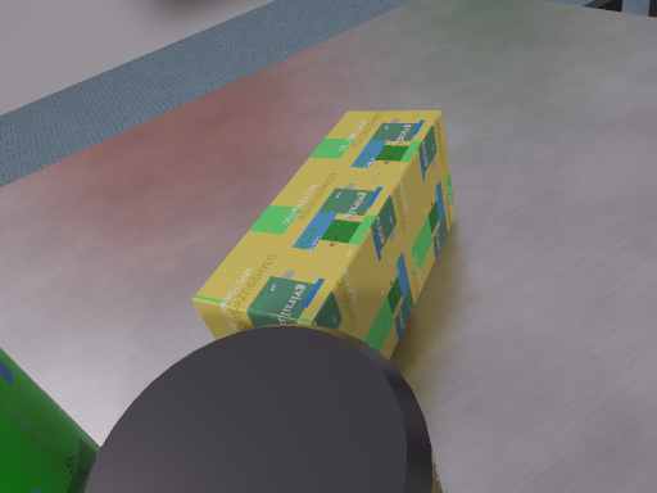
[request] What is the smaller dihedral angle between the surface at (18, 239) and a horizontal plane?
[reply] About 0°
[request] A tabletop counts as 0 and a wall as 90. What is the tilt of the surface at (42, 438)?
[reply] About 90°
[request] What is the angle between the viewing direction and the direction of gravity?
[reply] About 52°
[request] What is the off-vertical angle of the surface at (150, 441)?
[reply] About 90°
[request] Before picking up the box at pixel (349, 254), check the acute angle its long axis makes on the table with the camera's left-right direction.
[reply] About 63°
